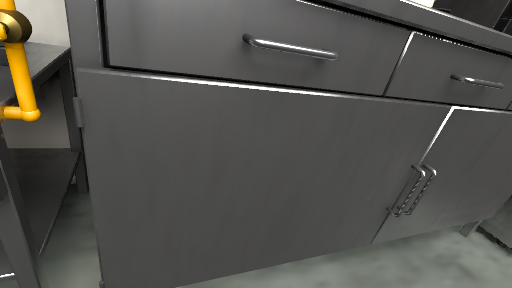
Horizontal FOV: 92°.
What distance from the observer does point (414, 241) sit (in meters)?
1.15

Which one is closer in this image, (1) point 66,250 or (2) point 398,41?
(2) point 398,41

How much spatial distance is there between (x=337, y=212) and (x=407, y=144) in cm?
25.3

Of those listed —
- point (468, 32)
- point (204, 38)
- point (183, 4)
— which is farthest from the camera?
point (468, 32)

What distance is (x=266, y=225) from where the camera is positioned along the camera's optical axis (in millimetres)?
604

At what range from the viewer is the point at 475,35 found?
1.677 ft

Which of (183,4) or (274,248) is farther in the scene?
(274,248)

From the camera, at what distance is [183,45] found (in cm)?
34.1

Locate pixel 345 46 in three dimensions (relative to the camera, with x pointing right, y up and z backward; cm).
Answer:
(15.5, 16.9, -43.1)

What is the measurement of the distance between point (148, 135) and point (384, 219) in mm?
768

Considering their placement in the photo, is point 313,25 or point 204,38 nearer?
point 204,38

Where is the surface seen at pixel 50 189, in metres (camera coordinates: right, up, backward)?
(-0.600, -0.133, -0.728)

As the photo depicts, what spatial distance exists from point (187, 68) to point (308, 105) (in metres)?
0.23

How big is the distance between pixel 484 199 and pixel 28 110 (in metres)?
1.48

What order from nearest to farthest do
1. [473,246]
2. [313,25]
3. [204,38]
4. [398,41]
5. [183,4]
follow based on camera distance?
1. [183,4]
2. [204,38]
3. [313,25]
4. [398,41]
5. [473,246]

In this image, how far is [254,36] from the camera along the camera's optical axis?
14.51 inches

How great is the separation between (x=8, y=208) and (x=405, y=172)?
0.90m

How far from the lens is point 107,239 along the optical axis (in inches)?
18.09

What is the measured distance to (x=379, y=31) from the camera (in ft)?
1.44

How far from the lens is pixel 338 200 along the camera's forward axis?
0.66 meters

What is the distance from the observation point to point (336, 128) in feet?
1.71

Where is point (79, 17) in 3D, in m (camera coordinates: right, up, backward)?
(-0.214, 0.153, -0.302)

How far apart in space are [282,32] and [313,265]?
0.84 metres
